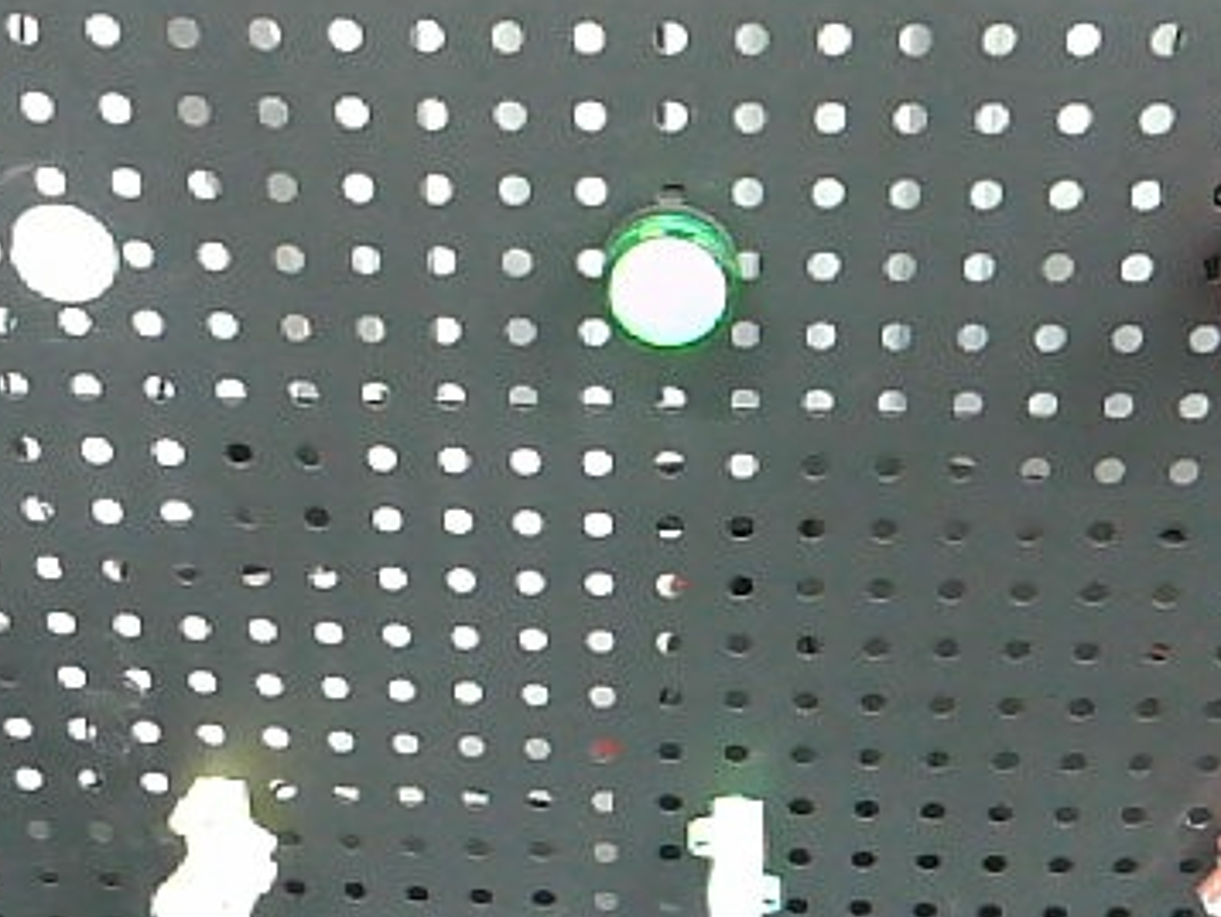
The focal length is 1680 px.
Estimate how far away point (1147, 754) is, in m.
0.397
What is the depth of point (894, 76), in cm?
32.6
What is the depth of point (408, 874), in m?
0.422
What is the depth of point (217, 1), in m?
0.326
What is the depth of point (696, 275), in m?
0.334
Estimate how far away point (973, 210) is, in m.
0.337
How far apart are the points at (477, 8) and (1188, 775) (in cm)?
24.3
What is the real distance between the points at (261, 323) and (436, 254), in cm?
4.1
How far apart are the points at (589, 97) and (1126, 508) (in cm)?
14.6
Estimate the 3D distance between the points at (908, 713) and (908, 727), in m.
0.004
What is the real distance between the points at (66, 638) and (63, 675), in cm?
1.2
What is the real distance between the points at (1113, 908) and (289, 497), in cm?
22.7
